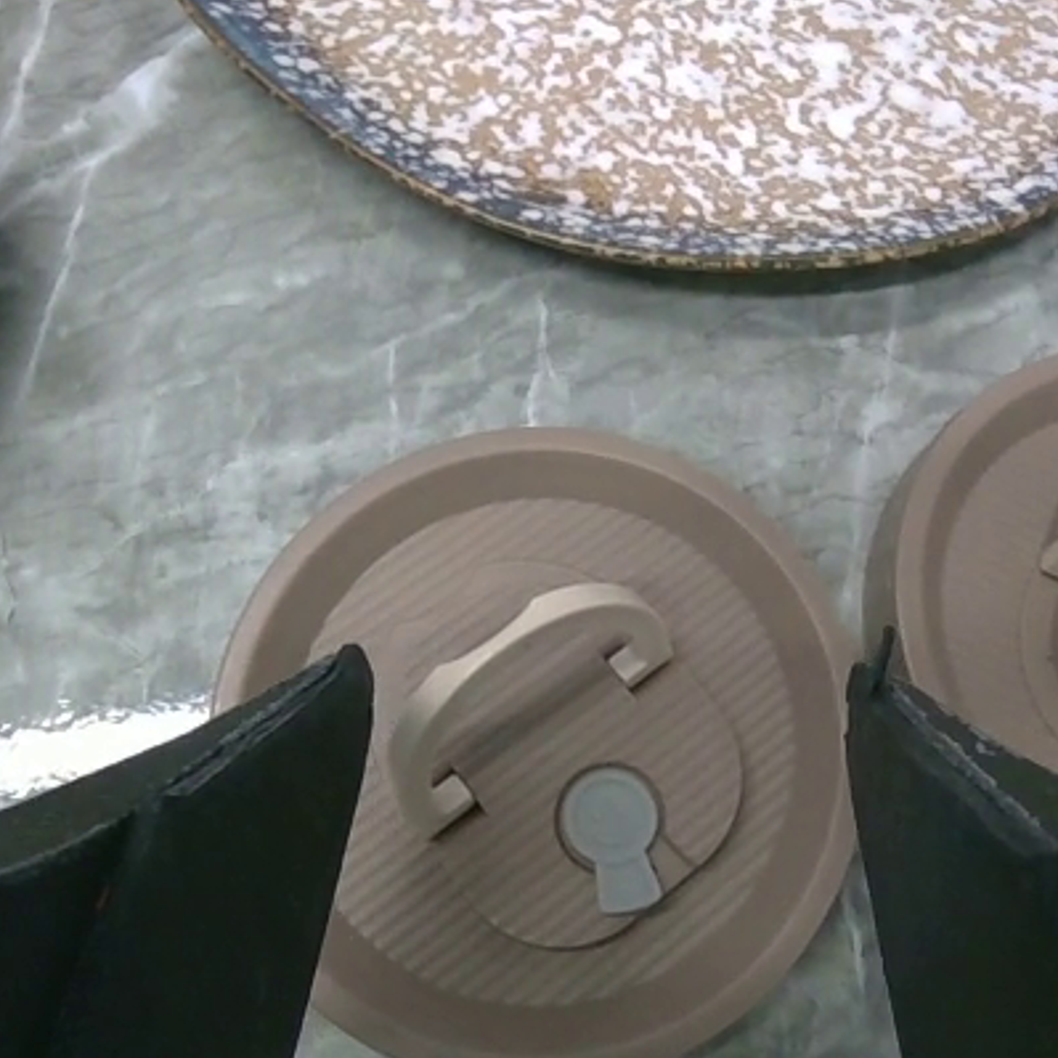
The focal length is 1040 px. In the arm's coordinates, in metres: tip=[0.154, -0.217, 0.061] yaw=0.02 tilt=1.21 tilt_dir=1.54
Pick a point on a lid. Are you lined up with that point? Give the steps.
Lid: at (605, 839)
Where the gripper would land if lowered vertically: (584, 726)
Gap right in the picture: about 0.005 m
Gap up in the picture: about -0.019 m
Picture right, in the arm's axes = (cos(yaw), sin(yaw)) = (cos(0.02), sin(0.02)) = (1.000, 0.020)
Picture up, in the arm's axes = (-sin(yaw), cos(yaw)) = (-0.020, 1.000)
Move = gap right * picture right + gap up * picture up = 0.005 * (1.000, 0.020) + (-0.019) * (-0.020, 1.000) = (0.005, -0.019) m
Target = tip + move = (0.154, -0.217) + (0.005, -0.019) = (0.159, -0.236) m
Distance to move = sqrt(0.005^2 + (-0.019)^2) = 0.01965 m
Lined up (within 0.02 m)? 0.01965 < 0.02, so yes
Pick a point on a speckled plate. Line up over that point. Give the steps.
Speckled plate: at (682, 91)
Where the gripper would land if lowered vertically: (584, 726)
Gap right in the picture: about 0.018 m
Gap up in the picture: about 0.147 m
Picture right, in the arm's axes = (cos(yaw), sin(yaw)) = (cos(0.02), sin(0.02)) = (1.000, 0.020)
Picture up, in the arm's axes = (-sin(yaw), cos(yaw)) = (-0.020, 1.000)
Move = gap right * picture right + gap up * picture up = 0.018 * (1.000, 0.020) + 0.147 * (-0.020, 1.000) = (0.015, 0.147) m
Target = tip + move = (0.154, -0.217) + (0.015, 0.147) = (0.169, -0.070) m
Distance to move = sqrt(0.015^2 + 0.147^2) = 0.148 m
Lined up before the move (within 0.02 m)? 0.148 >= 0.02, so no
